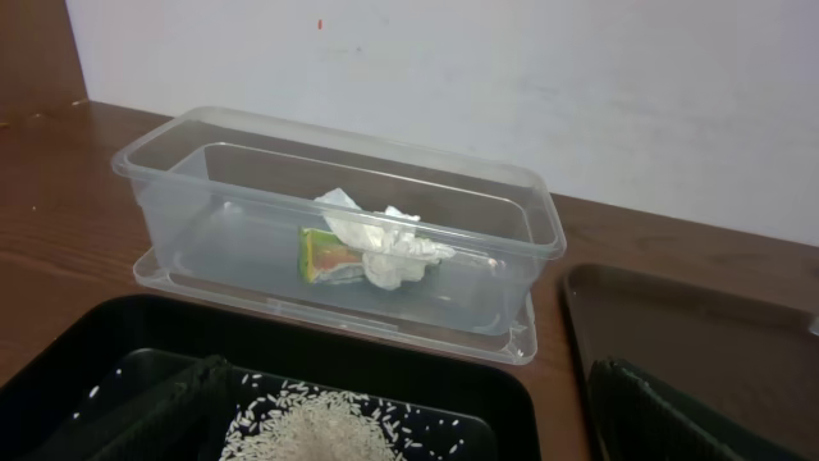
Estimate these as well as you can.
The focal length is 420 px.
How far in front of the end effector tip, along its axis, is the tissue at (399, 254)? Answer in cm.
Roughly 18.9 cm

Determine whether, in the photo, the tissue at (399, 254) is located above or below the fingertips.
Above

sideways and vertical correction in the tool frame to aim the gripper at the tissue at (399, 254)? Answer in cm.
Left by 0.9 cm, then down by 7.4 cm

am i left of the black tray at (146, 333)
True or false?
False

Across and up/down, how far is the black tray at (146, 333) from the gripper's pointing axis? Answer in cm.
Left by 17.6 cm, then down by 10.9 cm

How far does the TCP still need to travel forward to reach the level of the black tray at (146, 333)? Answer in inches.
Roughly 5.7 in

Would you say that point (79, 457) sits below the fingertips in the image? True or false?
True

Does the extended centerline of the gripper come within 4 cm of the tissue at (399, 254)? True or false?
False

